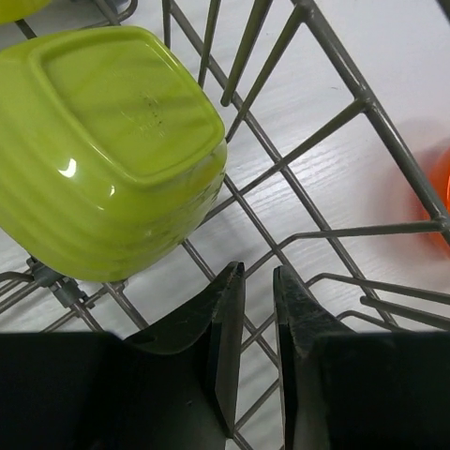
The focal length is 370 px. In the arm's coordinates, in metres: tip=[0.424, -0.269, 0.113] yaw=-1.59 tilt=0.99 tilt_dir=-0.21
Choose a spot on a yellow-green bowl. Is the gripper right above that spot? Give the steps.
Yellow-green bowl: pixel (93, 142)
Spot straight below the gripper: (224, 265)
Gap right in the picture ≈ -0.060 m
Gap up in the picture ≈ 0.043 m
Picture right, in the arm's axes = (cos(yaw), sin(yaw)) = (cos(-1.59), sin(-1.59)) = (-0.019, -1.000)
Picture up, in the arm's axes = (-sin(yaw), cos(yaw)) = (1.000, -0.019)
Move = gap right * picture right + gap up * picture up = -0.060 * (-0.019, -1.000) + 0.043 * (1.000, -0.019) = (0.044, 0.059) m
Goal = tip + move = (0.424, -0.269) + (0.044, 0.059) = (0.468, -0.210) m
Distance to move = sqrt(0.044^2 + 0.059^2) = 0.074 m
Lined up (within 0.02 m)? 0.074 >= 0.02, so no
